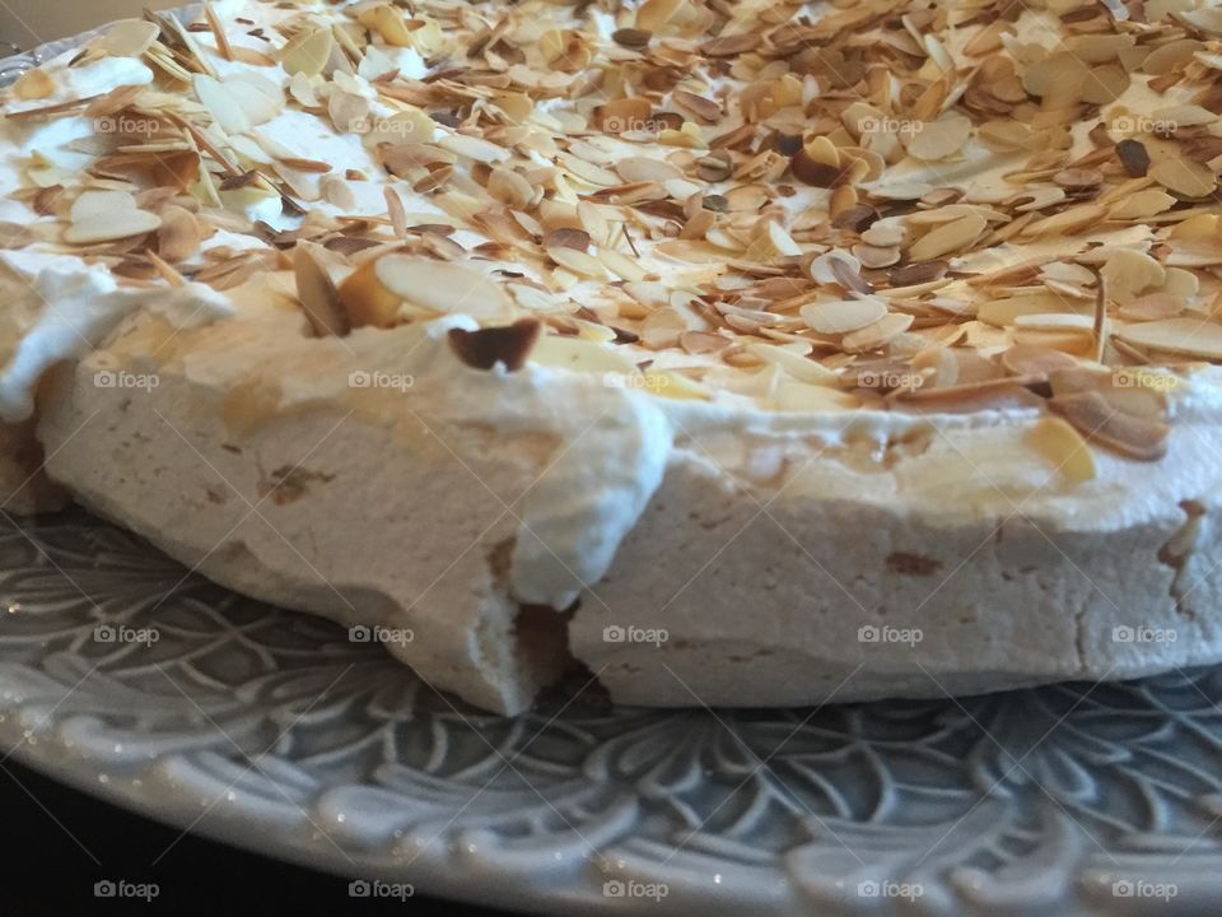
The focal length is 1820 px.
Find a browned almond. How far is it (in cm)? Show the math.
Position in the image: (1113, 426)
Edge pixels: (1050, 398), (1166, 450)
Apparent size = sqrt((1166 - 1050)^2 + (450 - 398)^2) = 127 px
Physical size: about 1.7 cm
Depth = focal length * physical size / apparent size = 1820 * 1.7 / 127 = 24.4 cm
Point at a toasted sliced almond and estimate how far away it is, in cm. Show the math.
Position in the image: (441, 287)
Edge pixels: (374, 268), (511, 305)
Apparent size = sqrt((511 - 374)^2 + (305 - 268)^2) = 142 px
Physical size: about 2.0 cm
Depth = focal length * physical size / apparent size = 1820 * 2.0 / 142 = 25.6 cm
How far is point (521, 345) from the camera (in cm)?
24.0
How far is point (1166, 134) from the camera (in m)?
0.328
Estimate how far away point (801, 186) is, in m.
0.355
